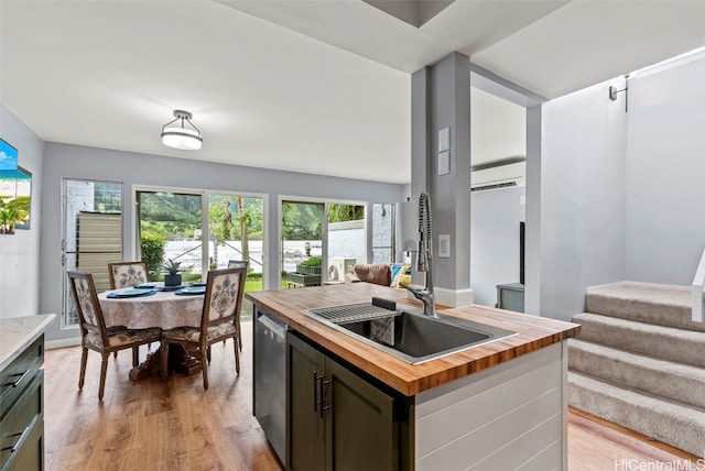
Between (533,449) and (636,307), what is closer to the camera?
(533,449)

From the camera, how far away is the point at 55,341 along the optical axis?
3781 millimetres

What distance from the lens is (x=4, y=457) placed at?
1.04m

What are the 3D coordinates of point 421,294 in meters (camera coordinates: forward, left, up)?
(1.50, -0.32, -0.28)

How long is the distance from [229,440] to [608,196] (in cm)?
382

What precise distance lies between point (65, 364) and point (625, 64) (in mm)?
5316

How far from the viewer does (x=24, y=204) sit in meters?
3.10

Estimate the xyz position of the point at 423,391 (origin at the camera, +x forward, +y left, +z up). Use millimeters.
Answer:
(852, -188, -413)

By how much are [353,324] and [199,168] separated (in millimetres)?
4176

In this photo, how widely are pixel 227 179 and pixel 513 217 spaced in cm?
433

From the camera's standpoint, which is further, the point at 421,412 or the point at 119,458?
the point at 119,458

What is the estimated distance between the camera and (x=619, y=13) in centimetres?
156

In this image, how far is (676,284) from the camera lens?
3.06 metres

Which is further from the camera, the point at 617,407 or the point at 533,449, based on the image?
the point at 617,407

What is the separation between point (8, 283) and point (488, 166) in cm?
598

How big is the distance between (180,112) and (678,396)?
431cm

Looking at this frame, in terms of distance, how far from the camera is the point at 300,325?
53.4 inches

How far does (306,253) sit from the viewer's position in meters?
5.70

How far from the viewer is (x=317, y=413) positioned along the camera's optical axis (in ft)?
4.13

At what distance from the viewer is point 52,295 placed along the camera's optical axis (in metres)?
3.74

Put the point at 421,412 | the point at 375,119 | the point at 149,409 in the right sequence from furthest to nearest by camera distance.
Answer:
the point at 375,119
the point at 149,409
the point at 421,412

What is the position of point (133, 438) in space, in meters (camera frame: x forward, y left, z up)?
(2.02, 1.37, -1.28)

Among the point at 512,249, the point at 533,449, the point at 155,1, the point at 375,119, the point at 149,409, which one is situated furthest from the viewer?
the point at 512,249
